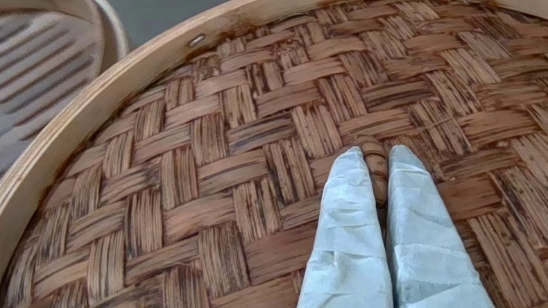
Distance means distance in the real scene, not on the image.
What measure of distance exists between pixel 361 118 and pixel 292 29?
6.9cm

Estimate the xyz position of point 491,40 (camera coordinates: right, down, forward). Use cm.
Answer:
(9.6, -5.1, 18.8)

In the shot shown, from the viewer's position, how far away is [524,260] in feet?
0.411

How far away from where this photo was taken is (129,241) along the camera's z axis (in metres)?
0.166

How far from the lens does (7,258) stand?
17.7cm

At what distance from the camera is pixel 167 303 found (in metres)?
0.149

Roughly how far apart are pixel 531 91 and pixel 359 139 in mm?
72

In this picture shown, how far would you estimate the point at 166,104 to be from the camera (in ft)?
0.676

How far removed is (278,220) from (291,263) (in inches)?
0.69

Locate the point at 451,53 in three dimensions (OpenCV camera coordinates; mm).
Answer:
(78, -44, 188)

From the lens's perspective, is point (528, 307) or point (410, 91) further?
point (410, 91)

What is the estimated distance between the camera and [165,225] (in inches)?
6.59

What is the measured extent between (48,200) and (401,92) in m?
0.148

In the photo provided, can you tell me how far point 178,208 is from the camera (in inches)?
6.72

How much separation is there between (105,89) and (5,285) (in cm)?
8.5

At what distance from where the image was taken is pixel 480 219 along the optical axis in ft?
0.446

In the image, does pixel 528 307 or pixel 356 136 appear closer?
pixel 528 307

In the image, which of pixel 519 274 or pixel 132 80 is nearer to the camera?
pixel 519 274

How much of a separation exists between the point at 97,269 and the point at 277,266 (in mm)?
63

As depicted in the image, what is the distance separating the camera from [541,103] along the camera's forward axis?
0.527 ft

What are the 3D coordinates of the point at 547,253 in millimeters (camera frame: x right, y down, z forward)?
(84, 30, 125)
